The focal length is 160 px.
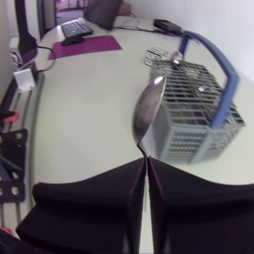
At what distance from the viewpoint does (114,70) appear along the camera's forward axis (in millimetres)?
548

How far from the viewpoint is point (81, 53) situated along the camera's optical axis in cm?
64.4

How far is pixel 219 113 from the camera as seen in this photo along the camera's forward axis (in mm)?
201

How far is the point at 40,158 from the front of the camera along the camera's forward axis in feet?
1.016

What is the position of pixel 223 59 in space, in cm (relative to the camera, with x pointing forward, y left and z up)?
(18.2, -13.5, 9.6)

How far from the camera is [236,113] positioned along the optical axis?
244 millimetres

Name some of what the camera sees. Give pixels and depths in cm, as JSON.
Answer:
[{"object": "basket", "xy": [201, 106], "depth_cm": 25.3}]

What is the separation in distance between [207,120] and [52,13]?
4851 mm

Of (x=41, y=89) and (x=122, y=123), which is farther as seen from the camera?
(x=41, y=89)

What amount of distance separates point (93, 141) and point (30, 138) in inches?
5.68

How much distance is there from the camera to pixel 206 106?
0.252m

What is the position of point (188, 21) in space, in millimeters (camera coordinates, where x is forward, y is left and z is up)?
(907, -414, 758)

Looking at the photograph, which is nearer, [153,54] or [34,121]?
[34,121]

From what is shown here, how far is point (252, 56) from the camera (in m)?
0.539

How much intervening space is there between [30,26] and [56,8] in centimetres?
209.3

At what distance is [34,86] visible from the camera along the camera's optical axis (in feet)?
1.336

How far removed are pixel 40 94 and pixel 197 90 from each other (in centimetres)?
43.5

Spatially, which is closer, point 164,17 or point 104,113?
point 104,113
